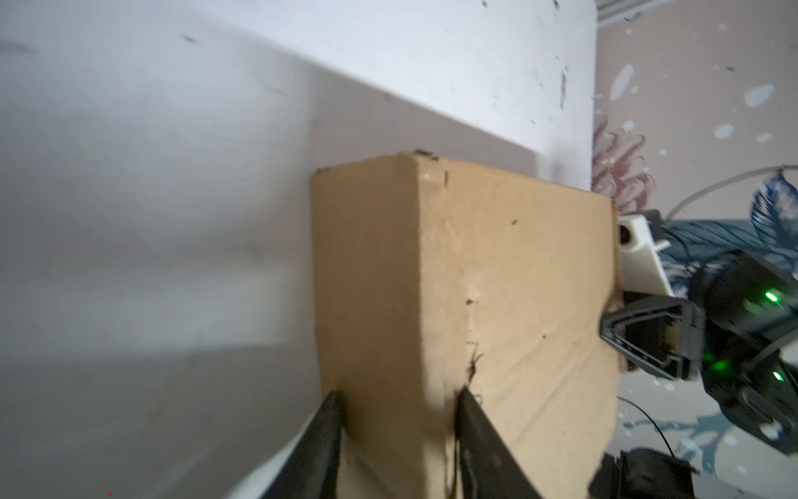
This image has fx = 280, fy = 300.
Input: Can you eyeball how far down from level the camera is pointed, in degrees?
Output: 40
